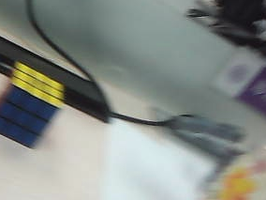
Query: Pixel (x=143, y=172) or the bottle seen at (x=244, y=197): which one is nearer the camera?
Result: The closer one is the bottle seen at (x=244, y=197).
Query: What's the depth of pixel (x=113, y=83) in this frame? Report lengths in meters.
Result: Roughly 0.76 m from the viewpoint.
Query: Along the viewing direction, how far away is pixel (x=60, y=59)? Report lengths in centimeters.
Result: Close to 70 cm.
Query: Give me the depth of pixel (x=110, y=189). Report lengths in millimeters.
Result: It's roughly 483 mm from the lens.
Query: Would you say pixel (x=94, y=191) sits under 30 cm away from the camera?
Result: No
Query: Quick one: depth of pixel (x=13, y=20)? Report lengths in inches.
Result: Depth: 26 in.
